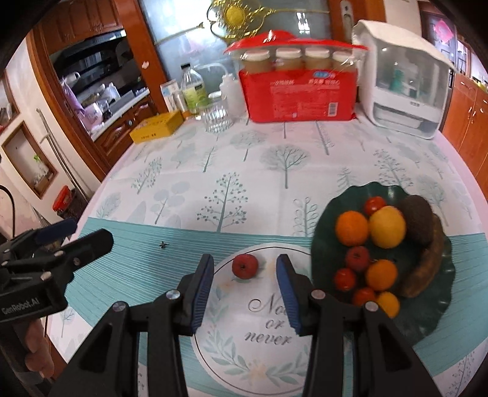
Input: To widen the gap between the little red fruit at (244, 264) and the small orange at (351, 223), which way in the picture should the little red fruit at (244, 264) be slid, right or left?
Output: left
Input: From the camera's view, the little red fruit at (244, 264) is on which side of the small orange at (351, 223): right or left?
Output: left
